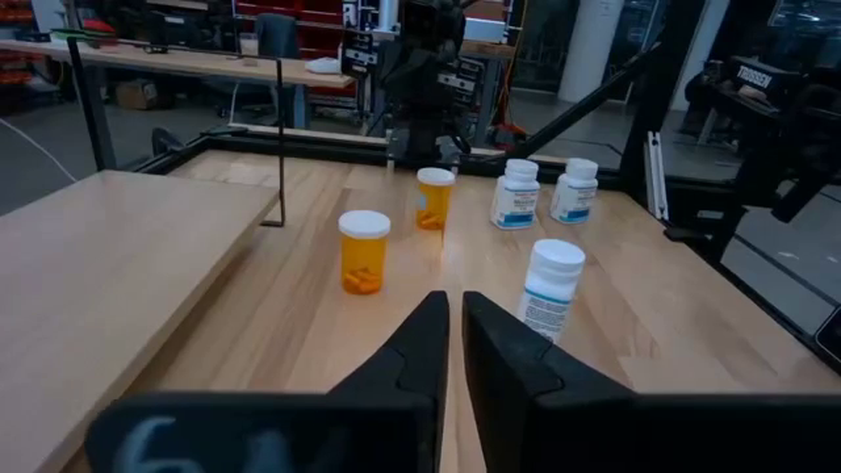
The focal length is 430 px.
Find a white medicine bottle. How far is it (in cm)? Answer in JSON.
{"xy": [518, 188], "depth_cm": 52.7}
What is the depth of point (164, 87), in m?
3.632
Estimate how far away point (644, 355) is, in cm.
35.8
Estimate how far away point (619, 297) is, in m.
0.435
